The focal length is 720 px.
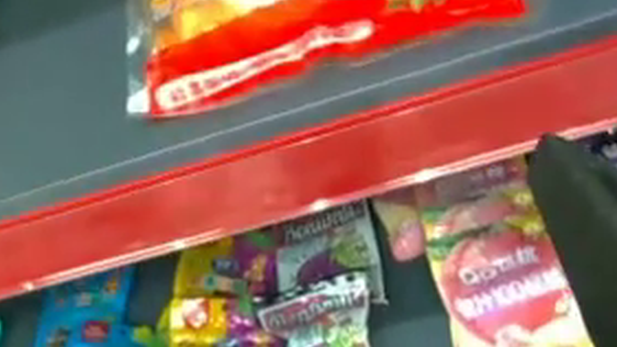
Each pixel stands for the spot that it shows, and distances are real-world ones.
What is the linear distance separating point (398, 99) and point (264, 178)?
0.224ft

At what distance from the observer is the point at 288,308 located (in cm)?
70.0

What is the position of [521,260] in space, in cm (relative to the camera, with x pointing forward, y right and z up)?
(67.9, 18.5, -7.8)

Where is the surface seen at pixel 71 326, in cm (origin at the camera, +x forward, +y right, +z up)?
(76.0, -25.9, -16.7)

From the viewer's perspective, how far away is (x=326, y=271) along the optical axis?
743 mm

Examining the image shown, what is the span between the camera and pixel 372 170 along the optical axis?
1.100ft

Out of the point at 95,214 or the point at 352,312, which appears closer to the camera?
the point at 95,214

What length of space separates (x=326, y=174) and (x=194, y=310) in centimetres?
44.7

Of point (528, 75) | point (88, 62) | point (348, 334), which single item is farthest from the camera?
point (348, 334)

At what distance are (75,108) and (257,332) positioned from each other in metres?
0.412

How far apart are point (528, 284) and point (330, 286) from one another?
0.174 m

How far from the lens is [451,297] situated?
68.1 cm

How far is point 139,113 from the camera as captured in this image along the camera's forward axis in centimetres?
35.3

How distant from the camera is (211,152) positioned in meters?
0.330

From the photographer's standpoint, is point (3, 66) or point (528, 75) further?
point (3, 66)

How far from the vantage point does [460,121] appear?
32.7 centimetres

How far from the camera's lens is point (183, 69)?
346 millimetres

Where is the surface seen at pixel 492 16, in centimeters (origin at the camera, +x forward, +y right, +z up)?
(33.7, 7.9, 6.9)

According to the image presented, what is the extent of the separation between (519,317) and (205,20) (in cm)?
44.4

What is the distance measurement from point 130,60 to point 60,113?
0.049 meters

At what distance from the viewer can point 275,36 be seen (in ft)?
1.105

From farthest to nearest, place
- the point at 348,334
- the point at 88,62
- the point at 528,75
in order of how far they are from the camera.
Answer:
the point at 348,334 → the point at 88,62 → the point at 528,75

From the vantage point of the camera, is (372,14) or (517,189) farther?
(517,189)
